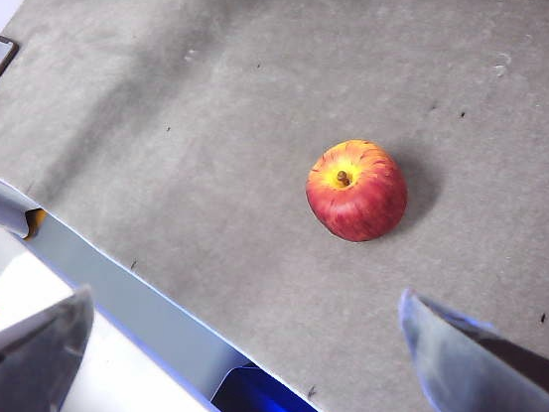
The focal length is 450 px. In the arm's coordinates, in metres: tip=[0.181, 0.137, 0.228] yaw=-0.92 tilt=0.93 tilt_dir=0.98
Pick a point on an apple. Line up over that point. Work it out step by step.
Apple: pixel (356, 191)
Where the gripper would land: (371, 392)
Error right in the picture ~ 0.016 m, ignoring height (the point only appears left of the landing spot because of the viewpoint)
Error up in the picture ~ 0.121 m
Picture right, in the arm's axes = (cos(yaw), sin(yaw)) = (cos(-0.92), sin(-0.92)) = (0.606, -0.796)
Picture up, in the arm's axes = (-sin(yaw), cos(yaw)) = (0.796, 0.606)
Move = error right * picture right + error up * picture up = 0.016 * (0.606, -0.796) + 0.121 * (0.796, 0.606) = (0.106, 0.061) m
Target = tip + move = (0.181, 0.137) + (0.106, 0.061) = (0.287, 0.198) m
Distance to move = sqrt(0.106**2 + 0.061**2) = 0.122 m
Lined up already (within 0.02 m)? 0.122 >= 0.02, so no
